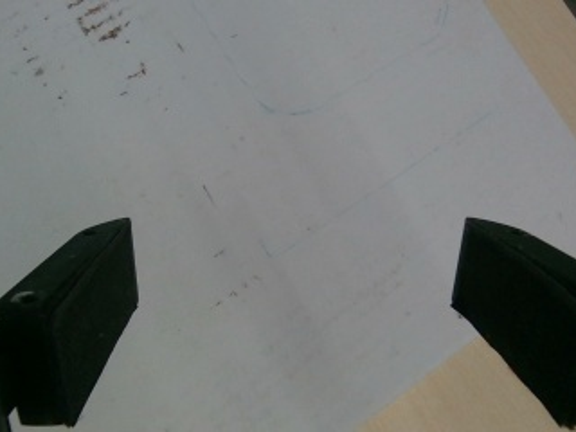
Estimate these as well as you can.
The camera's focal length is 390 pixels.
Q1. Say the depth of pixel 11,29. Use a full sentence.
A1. By my estimate, pixel 11,29 is 25 centimetres from the camera.

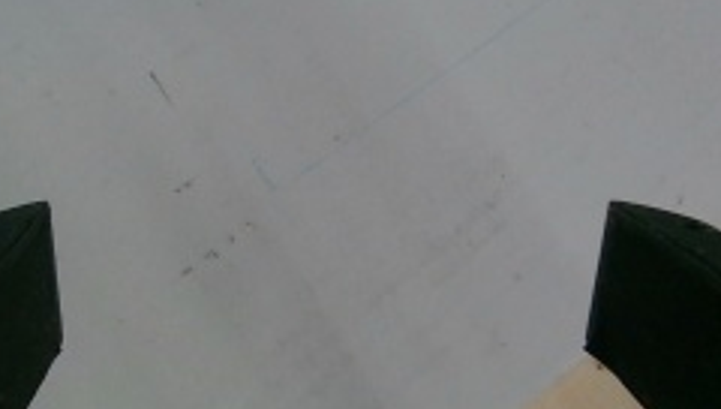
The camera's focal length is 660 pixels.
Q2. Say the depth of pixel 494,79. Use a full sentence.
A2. By my estimate, pixel 494,79 is 28 centimetres from the camera.

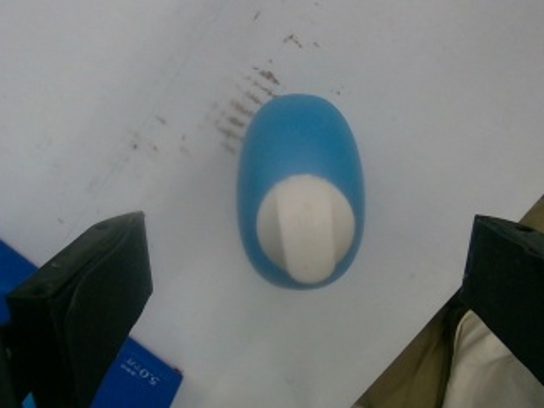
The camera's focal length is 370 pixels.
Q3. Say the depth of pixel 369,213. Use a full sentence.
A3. By my estimate, pixel 369,213 is 31 centimetres from the camera.

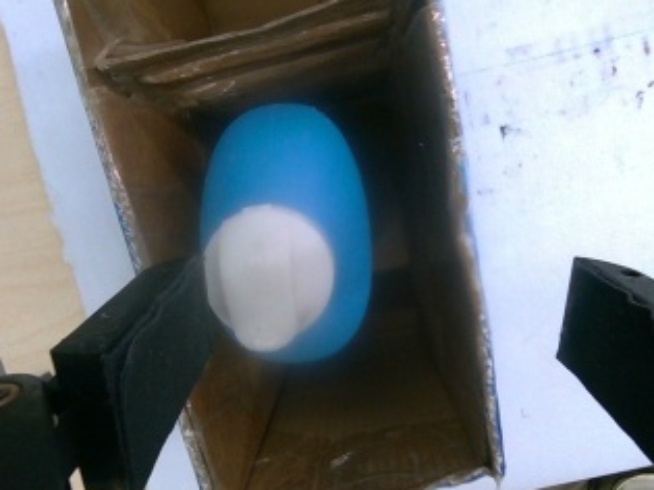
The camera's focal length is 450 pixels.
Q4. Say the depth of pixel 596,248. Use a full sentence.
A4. By my estimate, pixel 596,248 is 30 centimetres from the camera.

